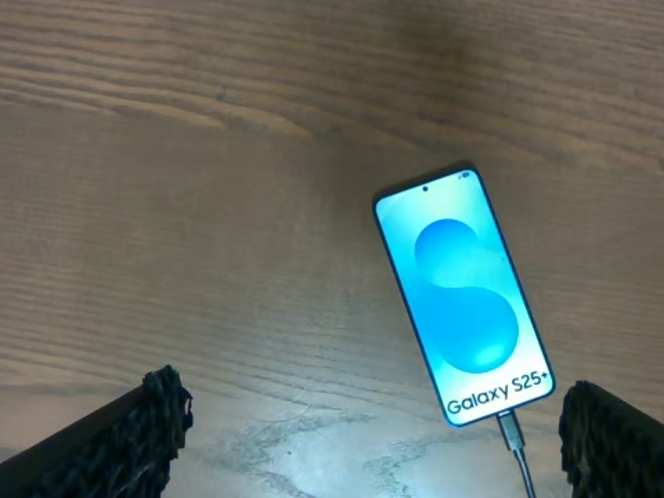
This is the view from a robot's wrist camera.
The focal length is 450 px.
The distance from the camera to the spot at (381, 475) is 29 centimetres.
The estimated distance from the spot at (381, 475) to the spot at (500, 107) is 26 centimetres.
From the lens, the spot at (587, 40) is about 30 centimetres away.
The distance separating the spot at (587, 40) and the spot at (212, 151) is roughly 27 centimetres.
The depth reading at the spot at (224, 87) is 32 centimetres.
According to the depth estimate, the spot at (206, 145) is 32 centimetres from the camera.
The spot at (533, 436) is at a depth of 28 centimetres.
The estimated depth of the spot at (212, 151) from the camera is 32 centimetres.
